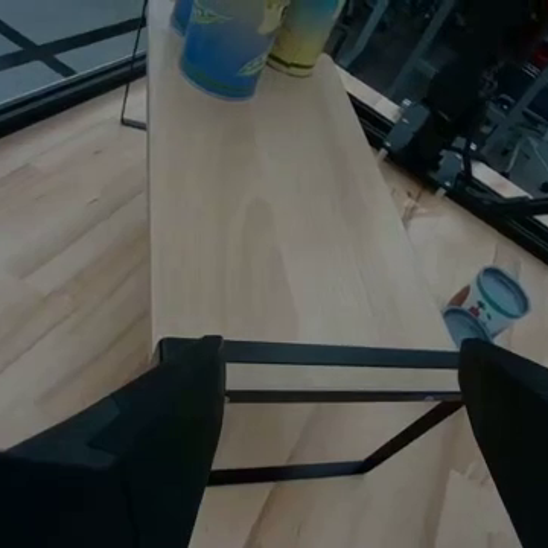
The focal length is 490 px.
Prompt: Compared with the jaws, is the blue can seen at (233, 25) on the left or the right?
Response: left

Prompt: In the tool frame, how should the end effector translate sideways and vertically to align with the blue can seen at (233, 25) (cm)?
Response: 6.4 cm left, then 10.7 cm up

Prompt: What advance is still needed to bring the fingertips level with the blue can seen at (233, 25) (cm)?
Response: 29.9 cm

